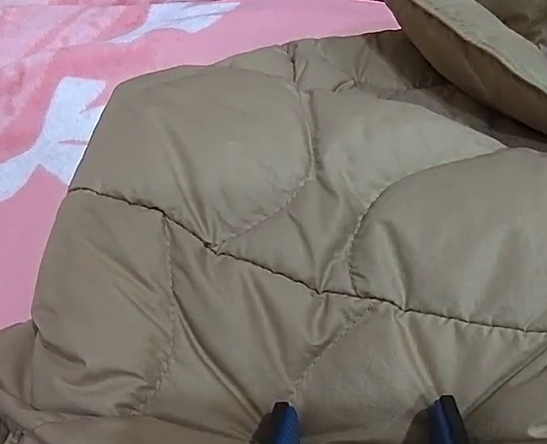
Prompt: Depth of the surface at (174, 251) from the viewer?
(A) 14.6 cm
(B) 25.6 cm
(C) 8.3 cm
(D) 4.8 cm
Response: (A)

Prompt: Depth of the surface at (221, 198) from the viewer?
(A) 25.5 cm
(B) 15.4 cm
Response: (B)

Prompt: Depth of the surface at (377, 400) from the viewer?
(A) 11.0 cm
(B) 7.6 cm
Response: (A)

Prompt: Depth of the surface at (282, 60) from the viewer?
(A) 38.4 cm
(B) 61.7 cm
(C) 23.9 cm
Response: (C)

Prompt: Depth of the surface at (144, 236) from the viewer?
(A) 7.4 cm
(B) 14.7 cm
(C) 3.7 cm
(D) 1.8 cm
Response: (B)

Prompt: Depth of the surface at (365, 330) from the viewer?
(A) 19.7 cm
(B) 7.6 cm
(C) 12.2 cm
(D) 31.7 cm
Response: (C)

